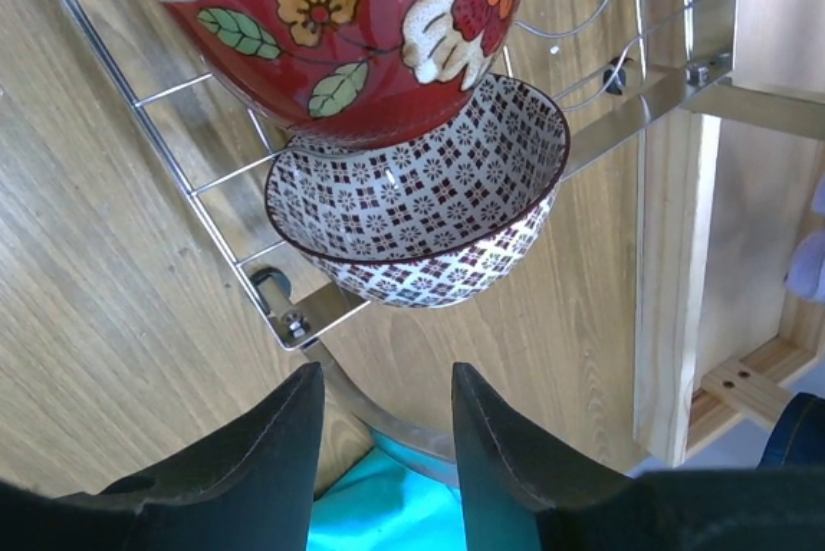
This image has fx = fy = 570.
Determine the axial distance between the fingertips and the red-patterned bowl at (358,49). 0.060 m
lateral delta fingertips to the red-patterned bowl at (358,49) Left: 0.006 m
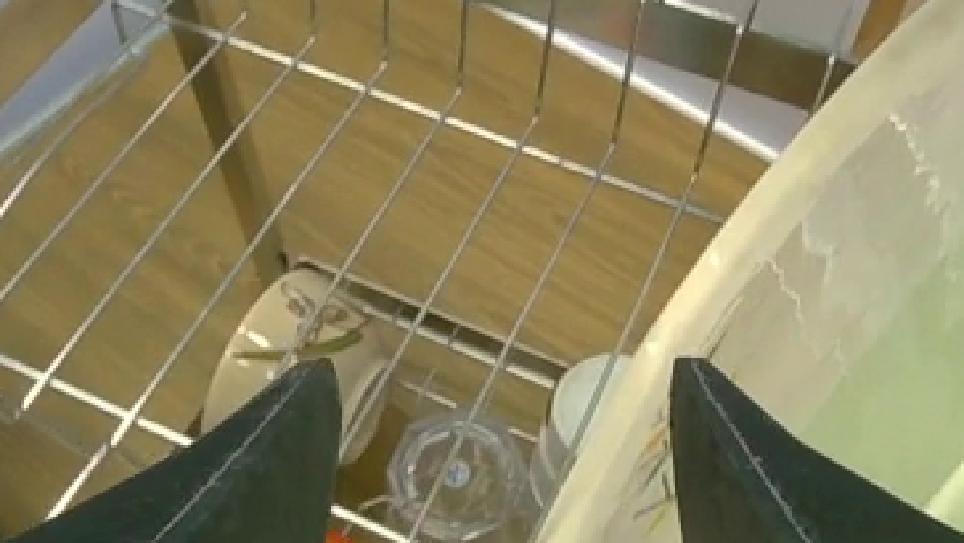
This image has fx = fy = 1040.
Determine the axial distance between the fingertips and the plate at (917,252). 0.061 m
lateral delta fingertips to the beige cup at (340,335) Left: 0.097 m
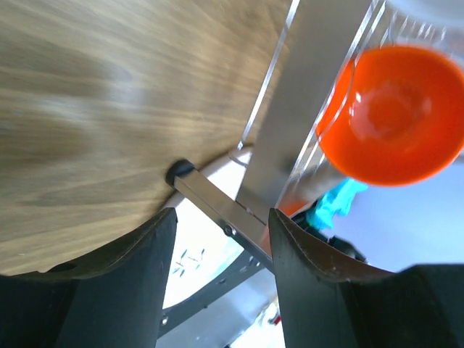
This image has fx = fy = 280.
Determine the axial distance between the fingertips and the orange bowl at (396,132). 0.100 m
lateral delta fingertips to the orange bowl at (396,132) Right: 0.143 m
